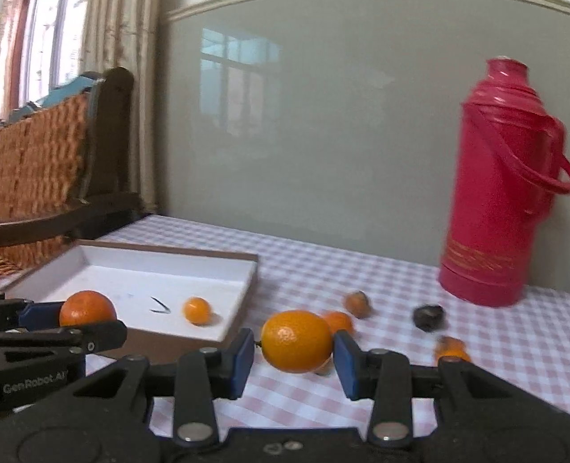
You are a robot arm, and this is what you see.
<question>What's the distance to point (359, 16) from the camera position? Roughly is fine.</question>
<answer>Approximately 53 cm</answer>
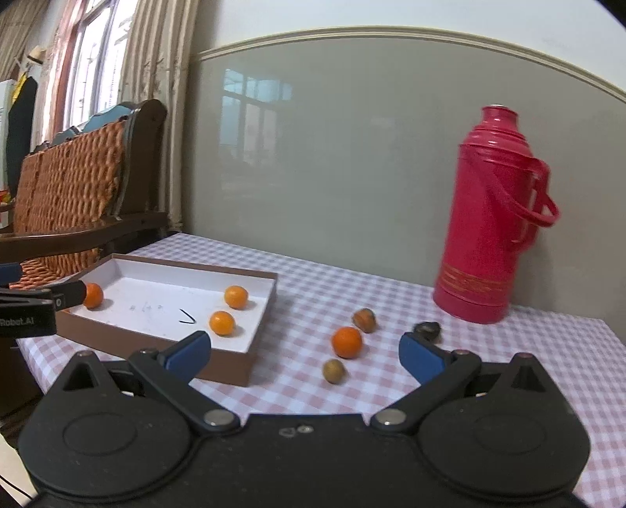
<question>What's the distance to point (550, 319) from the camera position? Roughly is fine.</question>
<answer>Approximately 43 cm</answer>
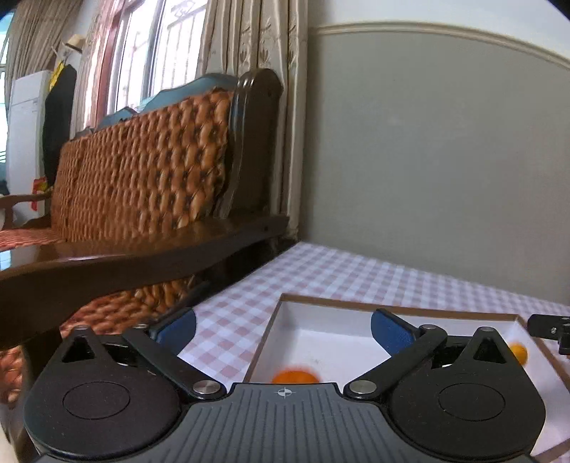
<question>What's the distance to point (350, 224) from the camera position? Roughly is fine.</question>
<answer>Approximately 60 cm</answer>
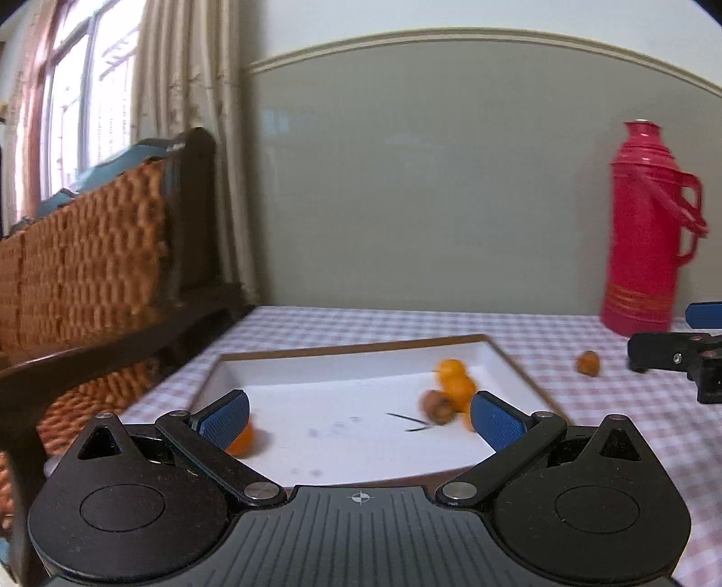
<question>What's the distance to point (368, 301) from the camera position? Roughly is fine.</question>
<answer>Approximately 68 cm</answer>
